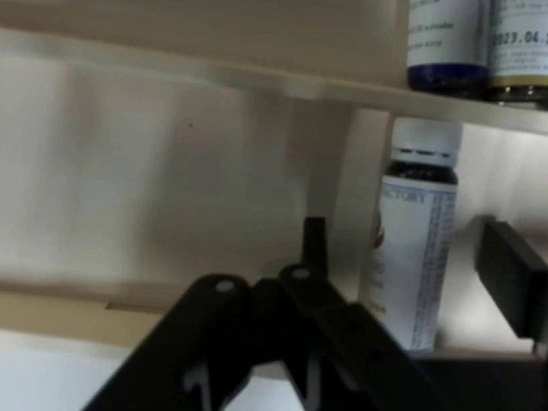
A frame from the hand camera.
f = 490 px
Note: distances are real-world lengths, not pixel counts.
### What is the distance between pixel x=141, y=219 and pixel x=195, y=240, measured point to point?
2.0 centimetres

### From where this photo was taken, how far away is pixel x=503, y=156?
16.7 centimetres

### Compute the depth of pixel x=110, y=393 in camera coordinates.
8.7 centimetres

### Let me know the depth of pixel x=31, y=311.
17.5 centimetres

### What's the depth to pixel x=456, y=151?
15.4 centimetres

